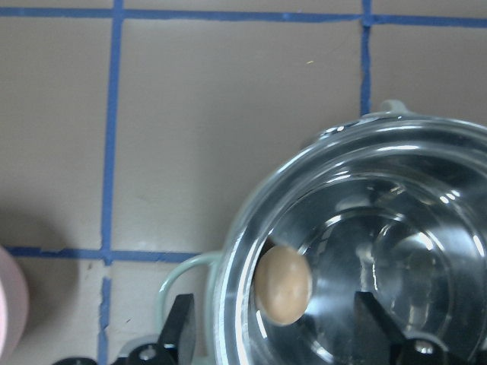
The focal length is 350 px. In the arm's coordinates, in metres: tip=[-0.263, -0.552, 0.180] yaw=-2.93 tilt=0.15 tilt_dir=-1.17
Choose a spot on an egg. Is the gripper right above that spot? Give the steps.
Egg: at (283, 283)
Spot straight below the gripper: (266, 266)
Error right in the image ≈ 0.013 m
Error up in the image ≈ -0.012 m
Image right, in the arm's axes = (cos(yaw), sin(yaw)) = (cos(-2.93), sin(-2.93)) = (-0.978, -0.210)
Image up, in the arm's axes = (-sin(yaw), cos(yaw)) = (0.210, -0.978)
Move = error right × image right + error up × image up = 0.013 × (-0.978, -0.210) + (-0.012) × (0.210, -0.978) = (-0.015, 0.009) m
Target = tip + move = (-0.263, -0.552) + (-0.015, 0.009) = (-0.278, -0.543) m
Distance to move = √((-0.015)² + 0.009²) = 0.017 m
Lined up (within 0.02 m)? 0.017 < 0.02, so yes
